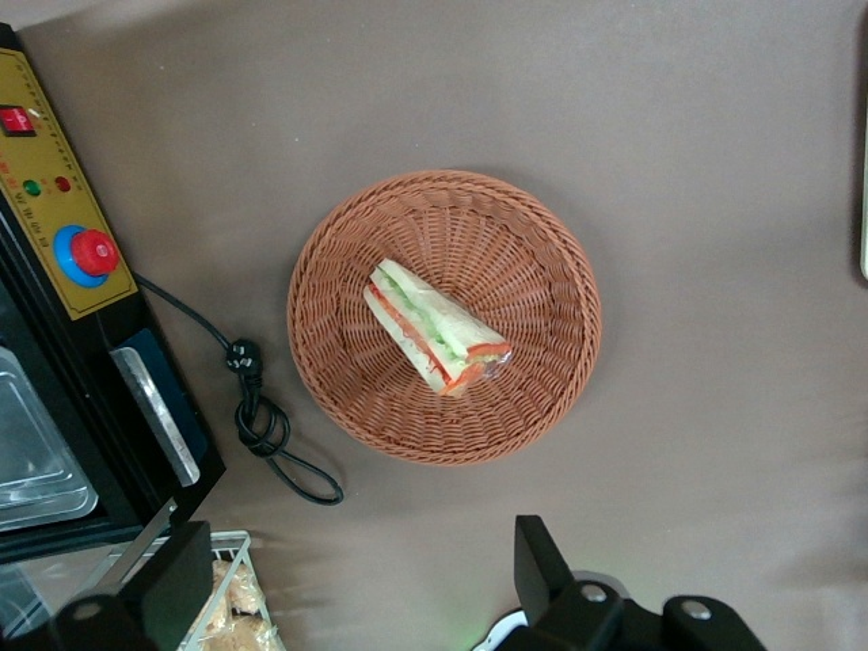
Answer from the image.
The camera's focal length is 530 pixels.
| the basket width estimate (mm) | 290 |
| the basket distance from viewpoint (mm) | 498 |
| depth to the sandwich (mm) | 446 |
